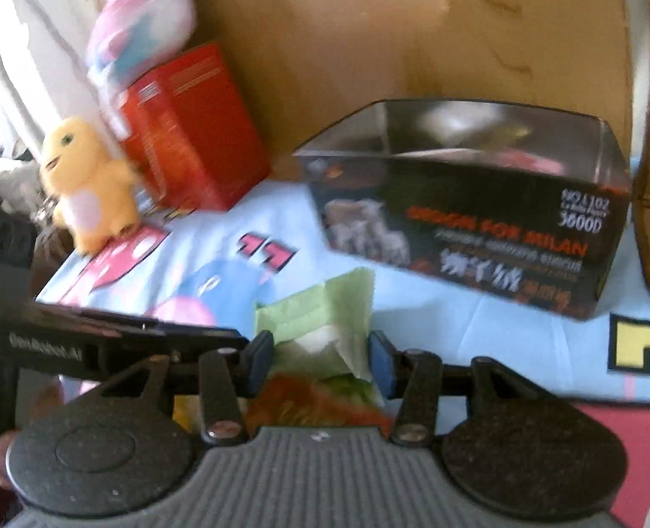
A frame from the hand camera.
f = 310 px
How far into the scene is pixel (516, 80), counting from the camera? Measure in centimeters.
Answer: 18.0
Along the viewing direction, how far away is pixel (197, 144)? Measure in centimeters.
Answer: 31.1
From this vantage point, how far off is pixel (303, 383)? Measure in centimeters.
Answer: 14.4
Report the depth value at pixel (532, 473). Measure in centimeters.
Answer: 3.8
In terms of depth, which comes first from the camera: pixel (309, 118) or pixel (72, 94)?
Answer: pixel (309, 118)
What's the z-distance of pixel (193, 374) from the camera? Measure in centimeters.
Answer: 8.0
